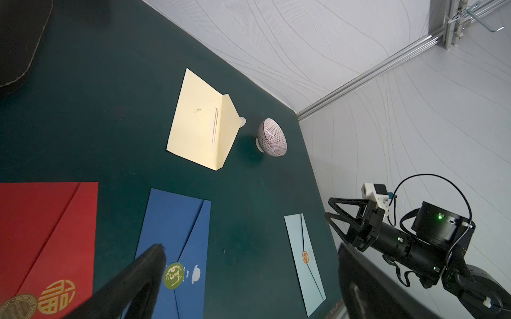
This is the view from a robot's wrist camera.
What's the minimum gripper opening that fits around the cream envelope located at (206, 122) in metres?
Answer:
Roughly 0.134m
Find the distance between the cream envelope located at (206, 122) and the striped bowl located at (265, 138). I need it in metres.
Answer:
Roughly 0.156m
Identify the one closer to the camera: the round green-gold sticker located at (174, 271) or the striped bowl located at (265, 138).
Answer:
The round green-gold sticker
